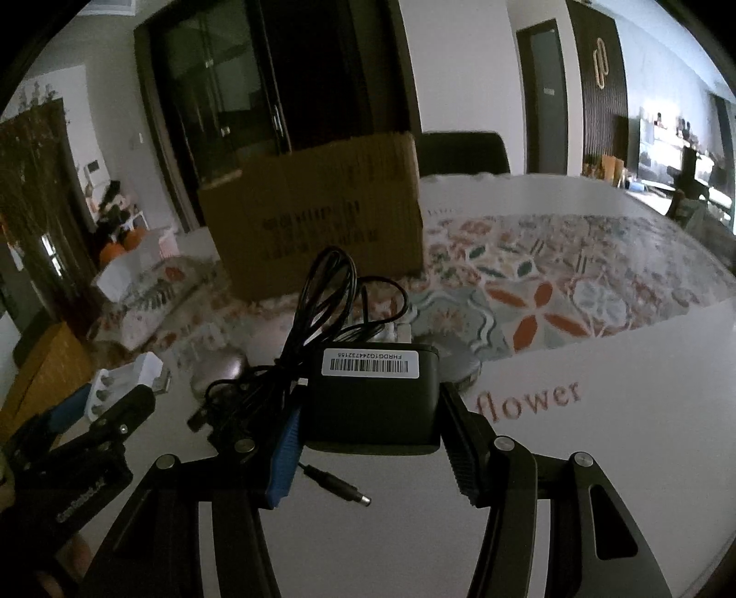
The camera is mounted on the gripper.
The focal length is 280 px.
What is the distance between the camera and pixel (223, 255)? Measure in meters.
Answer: 0.283
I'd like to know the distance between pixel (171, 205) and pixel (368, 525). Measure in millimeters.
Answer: 1993
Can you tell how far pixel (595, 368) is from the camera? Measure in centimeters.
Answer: 17.9
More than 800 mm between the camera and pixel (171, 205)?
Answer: yes
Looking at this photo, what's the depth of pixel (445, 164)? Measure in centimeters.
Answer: 76.1
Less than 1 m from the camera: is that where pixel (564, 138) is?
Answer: no
